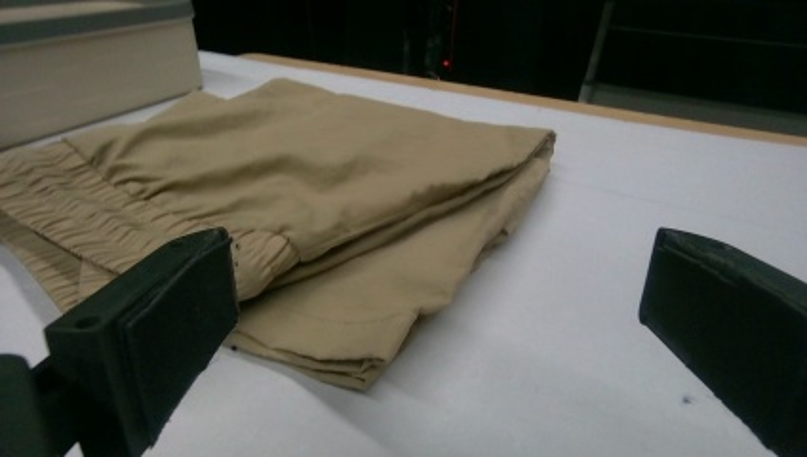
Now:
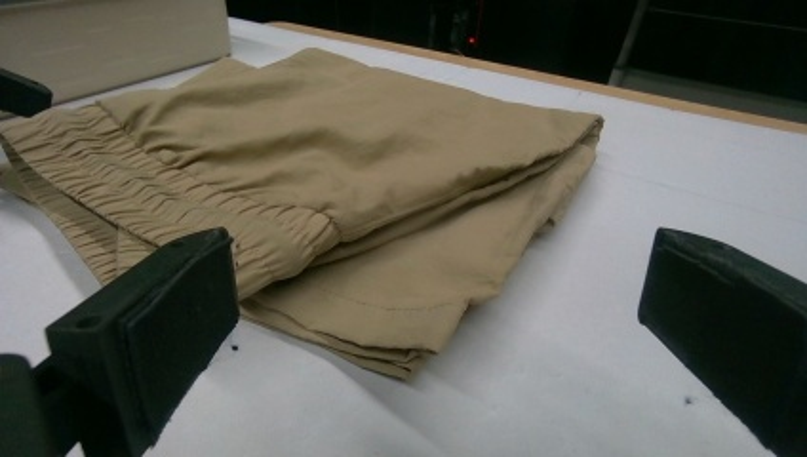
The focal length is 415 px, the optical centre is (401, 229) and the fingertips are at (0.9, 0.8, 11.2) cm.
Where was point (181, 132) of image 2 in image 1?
[148, 164]
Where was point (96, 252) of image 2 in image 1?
[59, 284]
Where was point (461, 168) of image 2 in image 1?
[416, 186]
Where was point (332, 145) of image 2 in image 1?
[296, 170]
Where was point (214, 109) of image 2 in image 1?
[181, 141]
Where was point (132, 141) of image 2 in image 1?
[99, 176]
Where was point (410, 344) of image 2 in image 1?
[361, 355]
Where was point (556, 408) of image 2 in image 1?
[509, 408]
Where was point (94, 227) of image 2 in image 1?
[58, 260]
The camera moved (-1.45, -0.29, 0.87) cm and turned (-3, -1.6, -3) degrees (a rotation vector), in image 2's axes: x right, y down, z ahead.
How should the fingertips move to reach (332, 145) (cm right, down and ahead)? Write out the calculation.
In image 1: (296, 170)
Lens distortion: small
Without the rotation = (296, 170) rotated by (3, 1.6, 3) degrees = (311, 143)
Parallax in x = 311 - 332 = -21 px
Pixels from centre = 311 - 401 = -90 px
Depth = (focal length * move right - pixels from centre * move ahead) / parallax = (415 * (-1.45) - (-90) * 0.87) / (-21) = (-601.75 - (-78.3)) / (-21) = -523.45 / (-21) = 24.9 cm
Right of the camera = (x - centre x) * depth / focal length = (332 - 401) * 24.9 / 415 = -4.1 cm
Down from the camera = (y - centre y) * depth / focal length = (145 - 229) * 24.9 / 415 = -5.0 cm
From the fingertips = (right, down, depth) - fingertips = (-4.1, -5.0, 24.9) - (0.9, 0.8, 11.2) = (-5.0, -5.8, 13.7) cm
Would closing now pinch that exact spot? no
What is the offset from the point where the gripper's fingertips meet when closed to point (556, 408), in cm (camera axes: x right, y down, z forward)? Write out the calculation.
In image 1: (509, 408)
Lens distortion: small
Without the rotation = (509, 408) rotated by (3, 1.6, 3) degrees = (510, 390)
Parallax in x = 510 - 556 = -46 px
Pixels from centre = 510 - 401 = 109 px
Depth = (focal length * move right - pixels from centre * move ahead) / parallax = (415 * (-1.45) - 109 * 0.87) / (-46) = (-601.75 - 94.83) / (-46) = -696.58 / (-46) = 15.1 cm
Right of the camera = (x - centre x) * depth / focal length = (556 - 401) * 15.1 / 415 = 5.6 cm
Down from the camera = (y - centre y) * depth / focal length = (408 - 229) * 15.1 / 415 = 6.5 cm
From the fingertips = (right, down, depth) - fingertips = (5.6, 6.5, 15.1) - (0.9, 0.8, 11.2) = (4.7, 5.7, 3.9) cm
Would closing now pinch that exact spot? no
